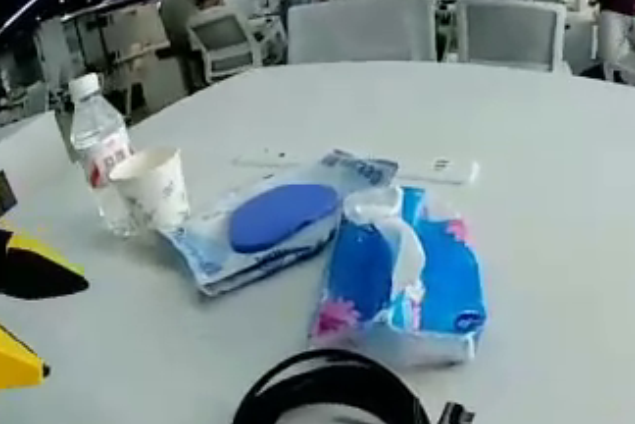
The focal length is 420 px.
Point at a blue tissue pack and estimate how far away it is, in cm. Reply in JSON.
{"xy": [404, 307], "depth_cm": 23.9}
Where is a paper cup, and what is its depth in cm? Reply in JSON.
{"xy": [147, 179], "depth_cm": 32.9}
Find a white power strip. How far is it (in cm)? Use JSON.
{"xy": [443, 169], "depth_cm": 43.5}
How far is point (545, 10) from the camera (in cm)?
124.6
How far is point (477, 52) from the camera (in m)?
1.500
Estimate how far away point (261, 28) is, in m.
2.850
